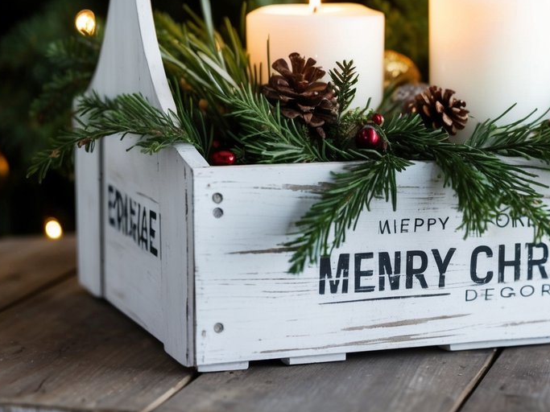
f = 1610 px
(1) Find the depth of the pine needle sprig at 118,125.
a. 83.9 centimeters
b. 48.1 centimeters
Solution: a. 83.9 centimeters
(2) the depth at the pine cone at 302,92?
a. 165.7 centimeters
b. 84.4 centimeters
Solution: b. 84.4 centimeters
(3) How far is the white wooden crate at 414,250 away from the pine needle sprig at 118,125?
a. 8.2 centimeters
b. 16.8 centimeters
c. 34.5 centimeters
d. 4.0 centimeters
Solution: b. 16.8 centimeters
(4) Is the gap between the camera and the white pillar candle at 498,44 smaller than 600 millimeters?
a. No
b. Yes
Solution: a. No
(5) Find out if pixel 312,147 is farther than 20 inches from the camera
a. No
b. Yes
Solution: b. Yes
